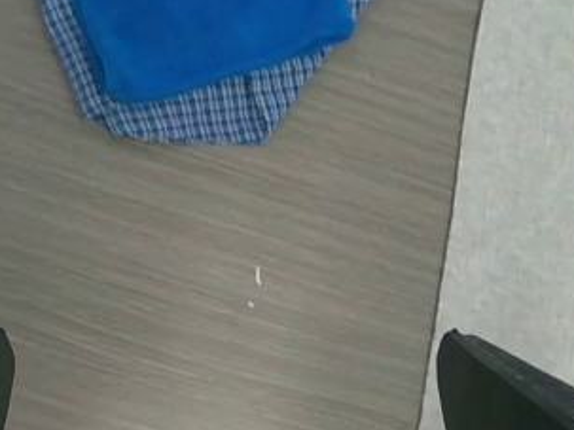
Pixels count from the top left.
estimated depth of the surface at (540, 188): 48.6 centimeters
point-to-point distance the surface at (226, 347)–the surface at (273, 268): 5.4 centimeters
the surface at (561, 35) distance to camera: 51.8 centimeters
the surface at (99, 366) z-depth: 39.6 centimeters
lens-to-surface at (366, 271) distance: 44.5 centimeters
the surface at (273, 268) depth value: 43.2 centimeters
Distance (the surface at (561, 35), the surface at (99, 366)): 37.2 centimeters
